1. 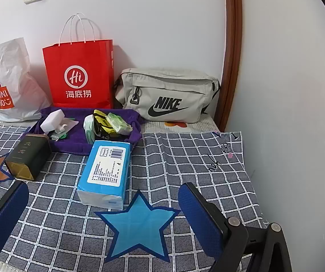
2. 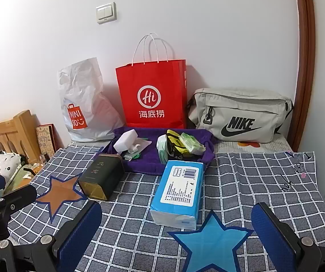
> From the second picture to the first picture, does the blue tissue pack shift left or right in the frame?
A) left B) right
A
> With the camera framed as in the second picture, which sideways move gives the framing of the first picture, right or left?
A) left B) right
B
